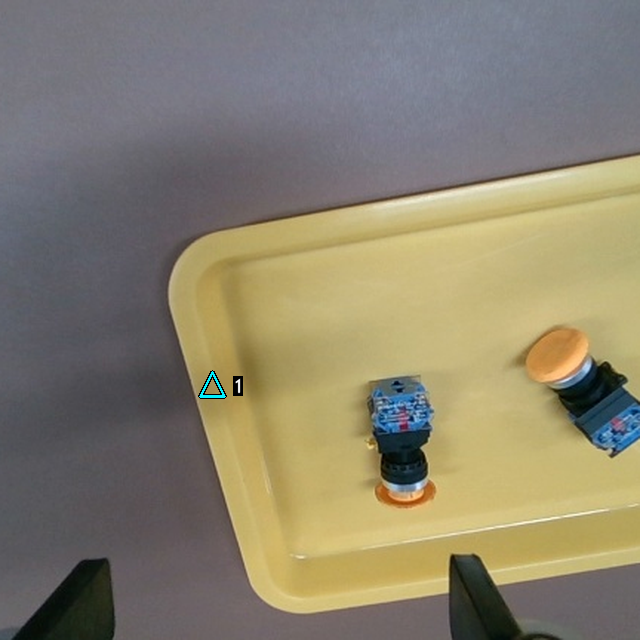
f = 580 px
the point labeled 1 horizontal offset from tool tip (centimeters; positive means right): -4.9
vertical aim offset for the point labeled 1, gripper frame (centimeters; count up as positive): 2.5
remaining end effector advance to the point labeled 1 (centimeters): 17.1
